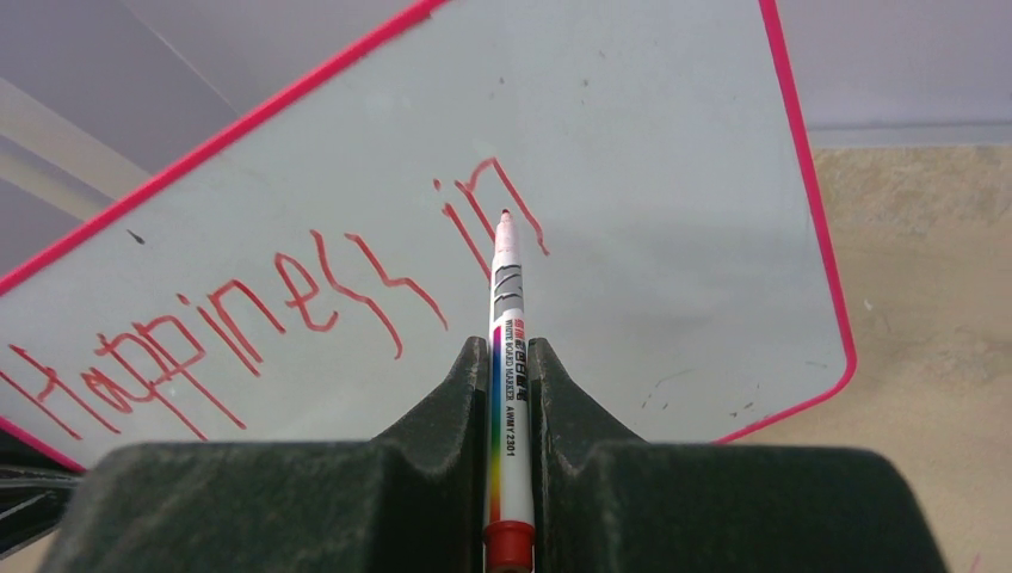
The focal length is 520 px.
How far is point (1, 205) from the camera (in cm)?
58.7
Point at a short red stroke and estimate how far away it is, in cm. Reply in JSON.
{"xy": [402, 281], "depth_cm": 24.9}
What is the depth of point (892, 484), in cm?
3.3
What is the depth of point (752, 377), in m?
0.29
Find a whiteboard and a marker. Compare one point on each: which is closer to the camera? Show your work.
Whiteboard: pixel (254, 309), depth ~ 25.4 cm
Marker: pixel (507, 494), depth ~ 9.7 cm
Comparison: 9.7 < 25.4
Answer: marker
